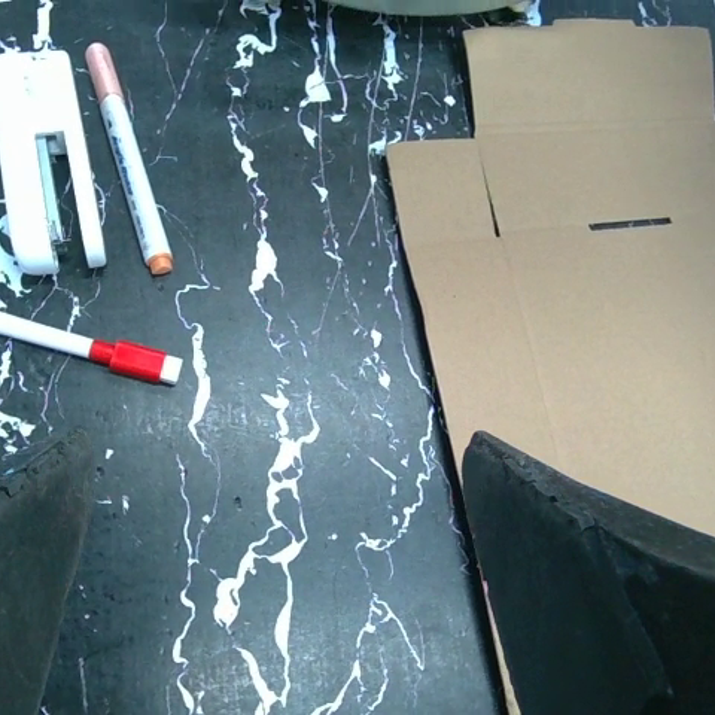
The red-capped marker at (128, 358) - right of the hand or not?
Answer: No.
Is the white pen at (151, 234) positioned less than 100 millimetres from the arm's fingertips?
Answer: No.
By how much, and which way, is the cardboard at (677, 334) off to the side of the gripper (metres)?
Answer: 0.229 metres right.
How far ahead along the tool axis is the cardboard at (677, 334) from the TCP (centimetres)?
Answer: Around 16.8 centimetres.
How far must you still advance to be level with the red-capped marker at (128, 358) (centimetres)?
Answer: Around 10.7 centimetres.
